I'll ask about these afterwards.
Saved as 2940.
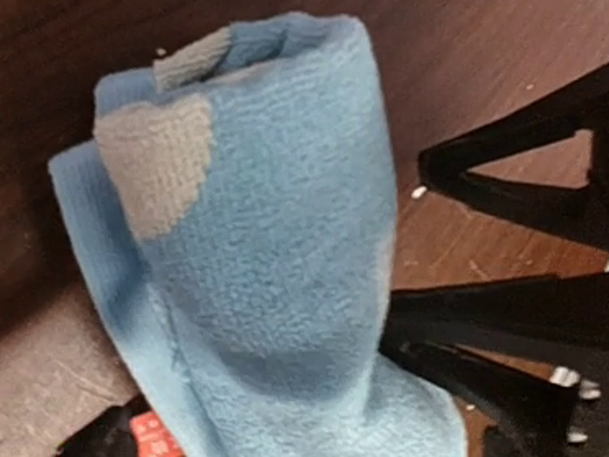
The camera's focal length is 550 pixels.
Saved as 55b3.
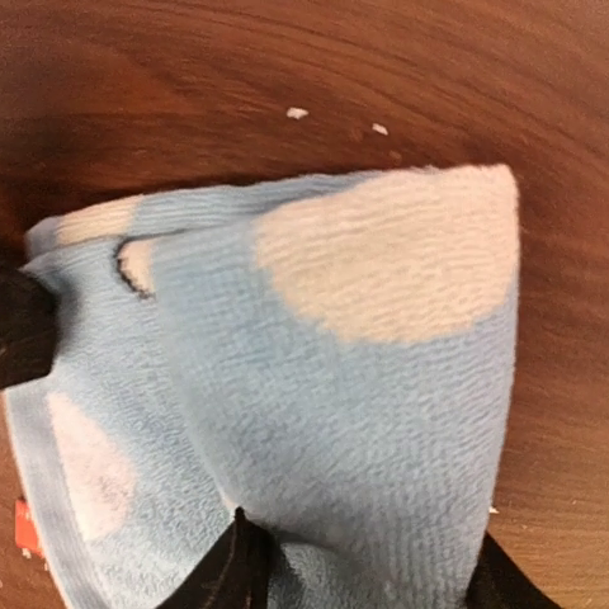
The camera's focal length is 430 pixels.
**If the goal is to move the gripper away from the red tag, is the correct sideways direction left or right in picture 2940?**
right

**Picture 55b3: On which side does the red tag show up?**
left

